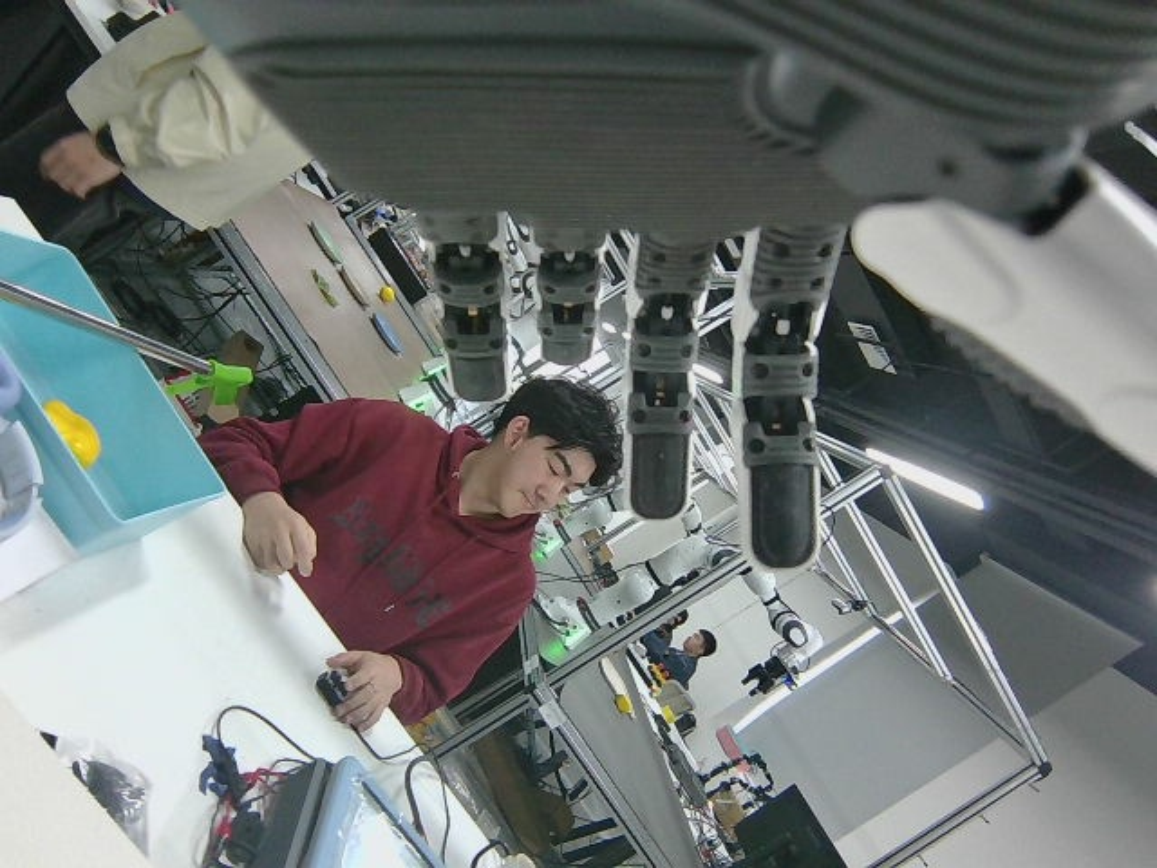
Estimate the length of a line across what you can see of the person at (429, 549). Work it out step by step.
Physical size ~ 54.0 cm
Edge pixels: (403, 406), (456, 696)
Apparent size = sqrt((456 - 403)**2 + (696 - 406)**2) = 295 px
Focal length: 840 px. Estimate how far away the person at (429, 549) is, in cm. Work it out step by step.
Depth = focal length * physical size / apparent size = 840 * 54.0 / 295 = 153.8 cm
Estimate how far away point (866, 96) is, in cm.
7.9
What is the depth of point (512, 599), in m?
1.552
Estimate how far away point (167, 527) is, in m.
0.993
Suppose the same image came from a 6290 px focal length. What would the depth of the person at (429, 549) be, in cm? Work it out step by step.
Depth = focal length * physical size / apparent size = 6290 * 54.0 / 295 = 1151.4 cm
